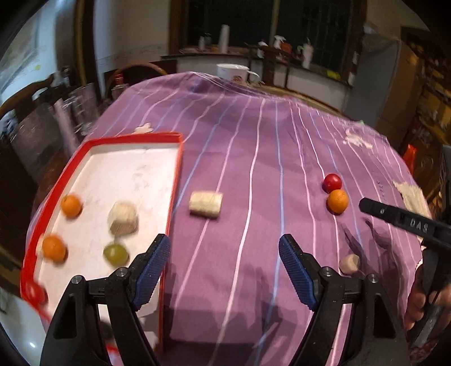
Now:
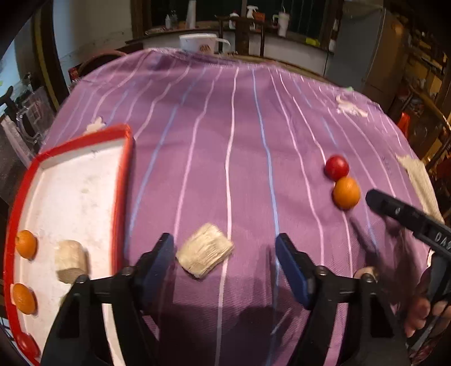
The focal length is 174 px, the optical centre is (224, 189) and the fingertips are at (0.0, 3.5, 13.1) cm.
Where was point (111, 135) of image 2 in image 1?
[164, 138]
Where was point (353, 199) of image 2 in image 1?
[341, 206]
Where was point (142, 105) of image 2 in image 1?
[187, 120]
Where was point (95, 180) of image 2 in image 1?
[147, 168]
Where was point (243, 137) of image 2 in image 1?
[264, 155]
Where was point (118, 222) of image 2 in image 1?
[173, 199]
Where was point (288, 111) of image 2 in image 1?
[300, 139]
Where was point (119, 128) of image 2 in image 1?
[172, 134]
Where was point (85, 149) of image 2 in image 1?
[138, 144]
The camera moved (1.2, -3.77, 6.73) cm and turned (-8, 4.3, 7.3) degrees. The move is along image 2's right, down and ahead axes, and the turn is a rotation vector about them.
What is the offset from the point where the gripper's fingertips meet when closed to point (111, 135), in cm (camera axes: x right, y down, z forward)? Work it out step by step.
In image 1: (164, 138)
Lens distortion: too large to triangulate
Estimated depth ≈ 18.1 cm
Right of the camera ≈ -14.6 cm
Down from the camera ≈ -6.9 cm
From the fingertips = (right, down, depth) - fingertips = (-14.6, -6.9, 18.1) - (0.0, 3.5, 13.1) = (-14.6, -10.4, 5.0) cm
Between the fingers? no
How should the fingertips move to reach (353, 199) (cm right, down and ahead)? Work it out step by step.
In image 1: (341, 206)
Lens distortion: too large to triangulate
Estimated depth ≈ 14.7 cm
Right of the camera ≈ 13.6 cm
Down from the camera ≈ 1.1 cm
From the fingertips = (right, down, depth) - fingertips = (13.6, 1.1, 14.7) - (0.0, 3.5, 13.1) = (13.6, -2.4, 1.6) cm
Between the fingers? no
